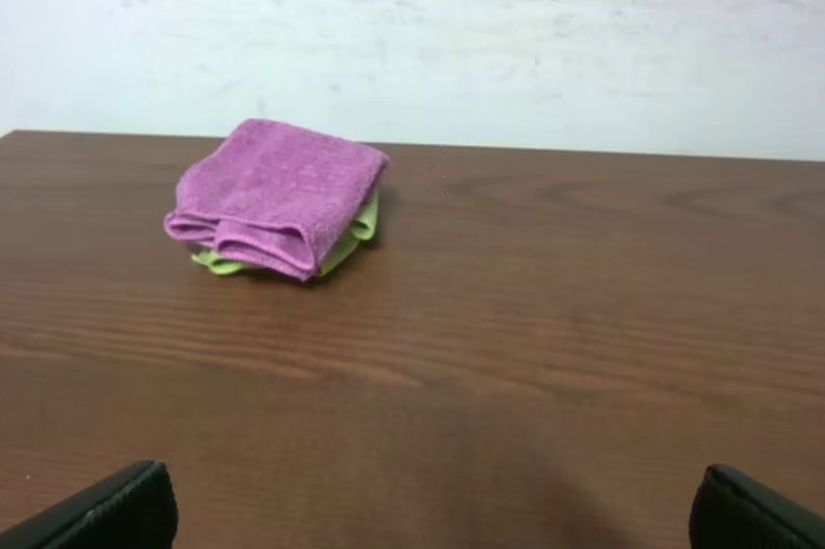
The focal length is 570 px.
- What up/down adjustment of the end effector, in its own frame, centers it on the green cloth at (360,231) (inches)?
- It's 2.8 in down.
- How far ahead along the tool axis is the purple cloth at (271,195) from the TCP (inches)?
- About 12.3 in along the axis.
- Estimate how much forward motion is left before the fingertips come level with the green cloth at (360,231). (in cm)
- 31.9 cm ahead.
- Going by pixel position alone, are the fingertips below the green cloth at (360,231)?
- Yes.
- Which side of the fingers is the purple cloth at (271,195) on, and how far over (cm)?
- Should be 11.0 cm to the left.
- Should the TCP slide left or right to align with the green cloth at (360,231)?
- Looks like left.
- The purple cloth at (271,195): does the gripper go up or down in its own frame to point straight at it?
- It's down in the gripper's frame.
